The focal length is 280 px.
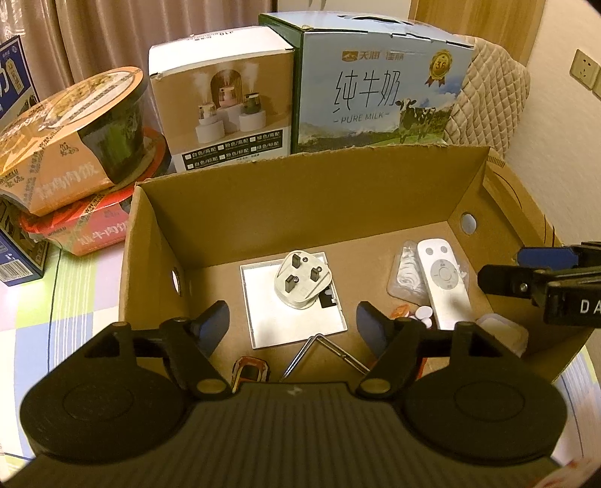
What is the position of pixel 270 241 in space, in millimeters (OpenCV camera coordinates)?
(-22, 3, 270)

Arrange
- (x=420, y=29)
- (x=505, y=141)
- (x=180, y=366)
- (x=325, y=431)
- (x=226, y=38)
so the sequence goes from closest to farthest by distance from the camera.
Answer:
(x=325, y=431)
(x=180, y=366)
(x=226, y=38)
(x=420, y=29)
(x=505, y=141)

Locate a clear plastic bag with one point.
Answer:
(406, 278)

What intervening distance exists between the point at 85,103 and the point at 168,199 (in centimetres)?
12.5

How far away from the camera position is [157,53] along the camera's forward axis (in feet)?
0.668

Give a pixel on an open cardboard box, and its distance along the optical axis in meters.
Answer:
[301,195], 0.227 meters

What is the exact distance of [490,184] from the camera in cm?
23.4

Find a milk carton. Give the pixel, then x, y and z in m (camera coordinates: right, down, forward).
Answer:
(376, 86), at (0.091, -0.168, 0.270)

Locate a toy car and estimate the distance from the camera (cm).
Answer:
(250, 370), 20.9 cm

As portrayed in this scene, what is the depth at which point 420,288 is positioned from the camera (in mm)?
240

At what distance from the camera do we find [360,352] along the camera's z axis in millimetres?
235

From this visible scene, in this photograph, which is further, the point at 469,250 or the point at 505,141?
the point at 505,141

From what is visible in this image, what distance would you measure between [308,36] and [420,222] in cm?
24.0

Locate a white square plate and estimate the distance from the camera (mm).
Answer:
(271,319), 251 mm

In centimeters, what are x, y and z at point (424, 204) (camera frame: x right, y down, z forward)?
(14.3, -3.7, 28.4)

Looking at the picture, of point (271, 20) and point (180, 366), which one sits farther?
point (271, 20)

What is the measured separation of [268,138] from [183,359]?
25.3 centimetres

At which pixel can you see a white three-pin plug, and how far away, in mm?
(302, 280), 254 mm

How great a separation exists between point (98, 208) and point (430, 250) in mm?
320

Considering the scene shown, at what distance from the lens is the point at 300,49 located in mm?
208

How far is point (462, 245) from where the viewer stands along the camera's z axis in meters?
0.306

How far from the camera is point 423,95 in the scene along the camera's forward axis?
306 millimetres

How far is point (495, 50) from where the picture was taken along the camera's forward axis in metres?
0.376
